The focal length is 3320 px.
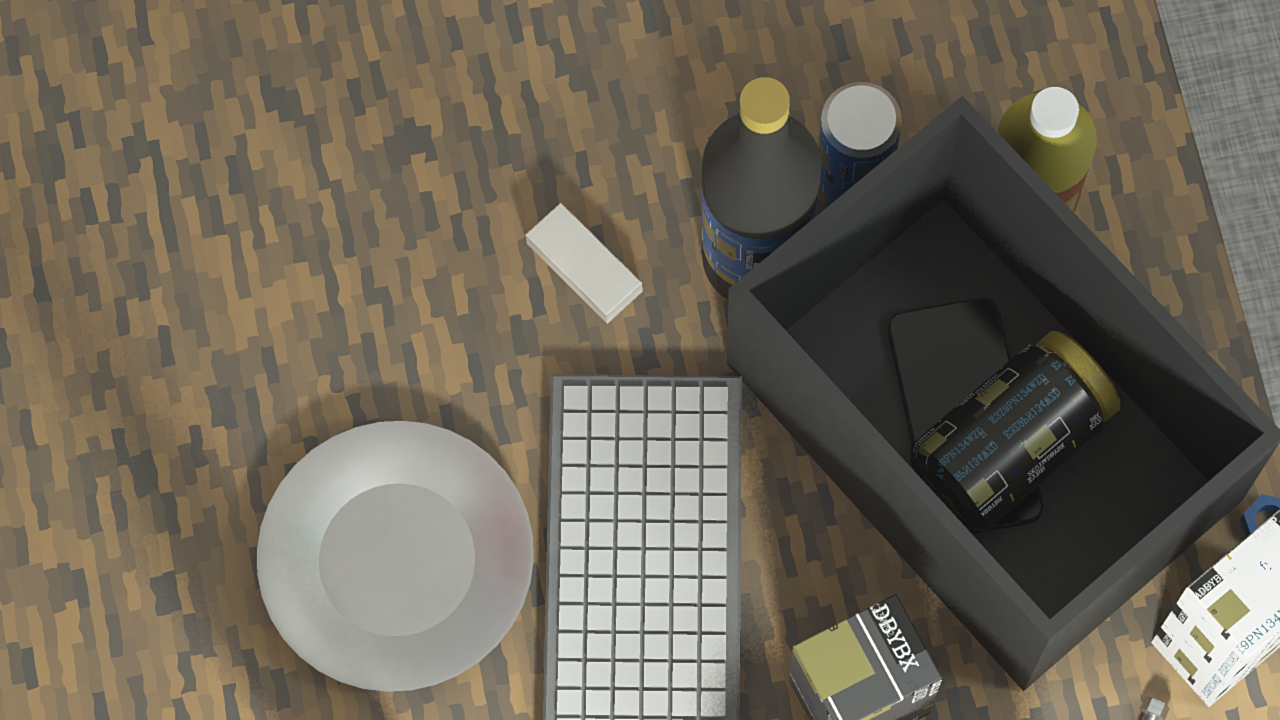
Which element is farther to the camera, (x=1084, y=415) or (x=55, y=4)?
(x=55, y=4)

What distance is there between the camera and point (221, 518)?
7.376 ft

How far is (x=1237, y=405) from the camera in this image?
6.832ft

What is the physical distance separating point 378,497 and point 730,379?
252 millimetres

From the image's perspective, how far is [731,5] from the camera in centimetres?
234.7

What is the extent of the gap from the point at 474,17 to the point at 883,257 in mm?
338

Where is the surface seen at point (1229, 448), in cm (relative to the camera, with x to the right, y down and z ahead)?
(38.3, 5.7, 215.5)

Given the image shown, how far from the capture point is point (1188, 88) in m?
3.031

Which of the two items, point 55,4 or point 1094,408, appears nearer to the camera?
point 1094,408

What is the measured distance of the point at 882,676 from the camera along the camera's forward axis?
208.0 cm

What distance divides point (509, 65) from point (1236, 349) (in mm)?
543

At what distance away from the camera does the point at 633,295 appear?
89.64 inches

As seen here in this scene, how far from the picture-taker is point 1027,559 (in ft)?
7.306

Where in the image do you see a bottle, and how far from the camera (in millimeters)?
[756,184], 2079 millimeters

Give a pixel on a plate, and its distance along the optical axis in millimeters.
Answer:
(395, 556), 2234 millimeters

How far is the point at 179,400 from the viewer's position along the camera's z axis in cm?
227.2

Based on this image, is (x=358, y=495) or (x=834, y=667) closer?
(x=834, y=667)

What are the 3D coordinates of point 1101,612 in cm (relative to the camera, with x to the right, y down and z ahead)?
(29.9, 16.4, 215.0)

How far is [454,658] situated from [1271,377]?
3.385ft
